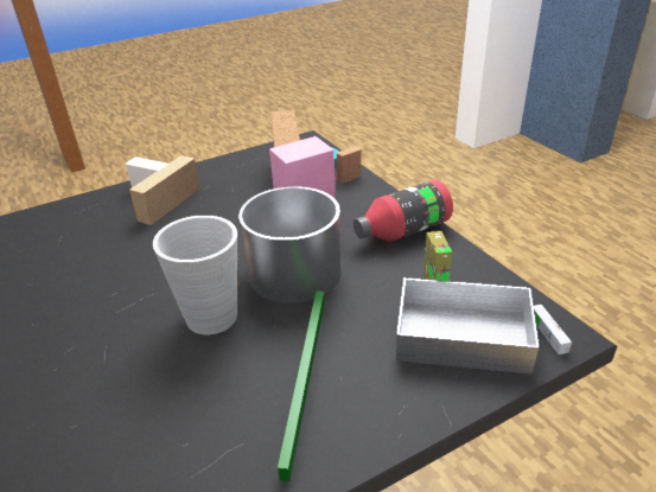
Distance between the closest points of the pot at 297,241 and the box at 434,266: 0.114 m
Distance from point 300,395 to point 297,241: 0.196 m
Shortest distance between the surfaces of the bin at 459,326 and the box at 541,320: 0.005 m
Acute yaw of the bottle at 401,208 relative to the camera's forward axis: 62 degrees
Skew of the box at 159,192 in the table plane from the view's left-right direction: 63 degrees
